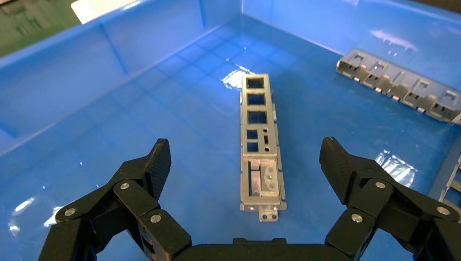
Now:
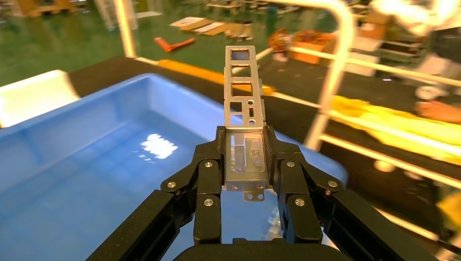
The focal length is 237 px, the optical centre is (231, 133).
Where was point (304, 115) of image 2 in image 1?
out of view
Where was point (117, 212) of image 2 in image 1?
[211, 130]
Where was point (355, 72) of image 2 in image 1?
out of view
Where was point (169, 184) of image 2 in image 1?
on the gripper
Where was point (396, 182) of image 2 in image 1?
out of view
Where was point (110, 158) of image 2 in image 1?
[198, 69]
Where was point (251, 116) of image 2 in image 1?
moved
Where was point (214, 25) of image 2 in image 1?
out of view
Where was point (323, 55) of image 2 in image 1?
out of view
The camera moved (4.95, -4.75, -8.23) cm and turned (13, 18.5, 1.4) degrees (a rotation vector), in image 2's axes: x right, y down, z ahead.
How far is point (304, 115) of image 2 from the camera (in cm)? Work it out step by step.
In image 1: out of view, so can't triangulate
Depth by eye ~ 54.7 cm
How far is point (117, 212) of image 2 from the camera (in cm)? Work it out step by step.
In image 1: (211, 130)
Lens distortion: small
Without the rotation = (211, 130) rotated by (-13, -18.5, -1.4) degrees = (128, 189)
Shift in y = 189 - 212 = -23 px
Pixels from centre = 189 - 133 = 56 px
Depth = (focal length * move down - pixels from centre * move ahead) / shift = (237 * (-4.75) - 56 * (-8.23)) / (-23) = (-1125.75 - (-460.88)) / (-23) = -664.87 / (-23) = 28.9 cm
